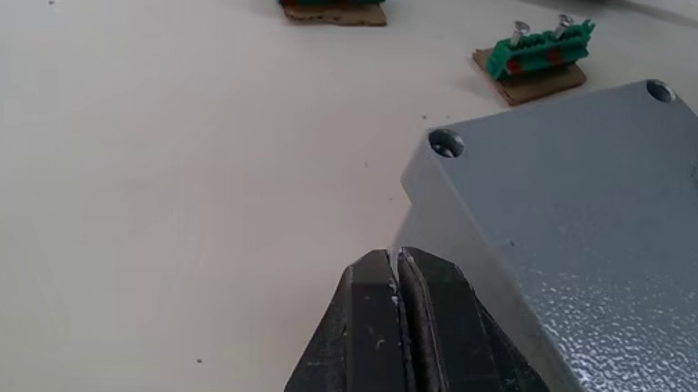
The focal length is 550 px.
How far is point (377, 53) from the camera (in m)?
0.208
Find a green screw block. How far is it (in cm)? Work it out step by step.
Position in the image: (538, 51)
Edges: (536, 33), (544, 68)
Apparent span = √((544 − 536)² + (68 − 33)²) = 36 px
Real span ≈ 1.4 cm
Depth = focal length × real span / apparent span = 550 × 1.4 / 36 = 21.4 cm
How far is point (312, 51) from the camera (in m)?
0.201
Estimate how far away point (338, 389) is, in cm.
6.4
